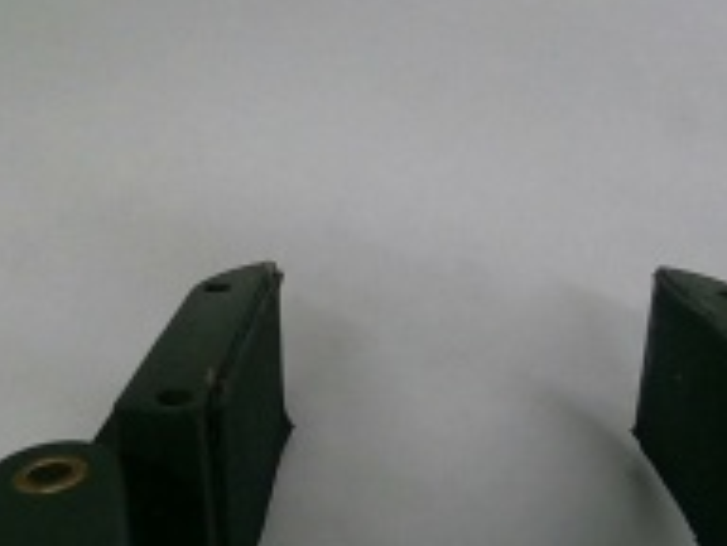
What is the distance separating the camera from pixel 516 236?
0.126 metres

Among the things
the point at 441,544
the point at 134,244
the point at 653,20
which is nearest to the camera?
the point at 441,544

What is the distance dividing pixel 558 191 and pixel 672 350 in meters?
0.049

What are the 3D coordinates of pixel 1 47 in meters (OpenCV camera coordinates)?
(-0.060, -0.037, 0.140)

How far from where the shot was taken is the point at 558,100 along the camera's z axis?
0.469ft

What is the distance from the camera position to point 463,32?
150mm

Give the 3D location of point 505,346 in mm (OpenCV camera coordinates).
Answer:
(20, 11, 116)

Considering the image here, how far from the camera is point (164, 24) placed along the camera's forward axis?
145mm

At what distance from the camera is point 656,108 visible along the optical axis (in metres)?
0.144

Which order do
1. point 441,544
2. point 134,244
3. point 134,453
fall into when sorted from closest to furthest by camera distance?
point 134,453, point 441,544, point 134,244

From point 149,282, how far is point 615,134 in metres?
0.080

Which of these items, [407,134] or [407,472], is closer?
[407,472]

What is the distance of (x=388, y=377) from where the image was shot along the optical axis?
0.112 metres

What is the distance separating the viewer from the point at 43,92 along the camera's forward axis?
13.5cm

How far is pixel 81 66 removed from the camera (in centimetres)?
13.9

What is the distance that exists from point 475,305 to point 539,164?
30 millimetres

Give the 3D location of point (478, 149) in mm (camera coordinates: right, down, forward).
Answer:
(19, -20, 135)

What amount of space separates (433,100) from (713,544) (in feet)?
0.283

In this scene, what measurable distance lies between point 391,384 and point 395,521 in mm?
19

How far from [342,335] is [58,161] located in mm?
52

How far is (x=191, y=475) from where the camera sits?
0.219 feet

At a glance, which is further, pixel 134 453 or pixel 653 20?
pixel 653 20
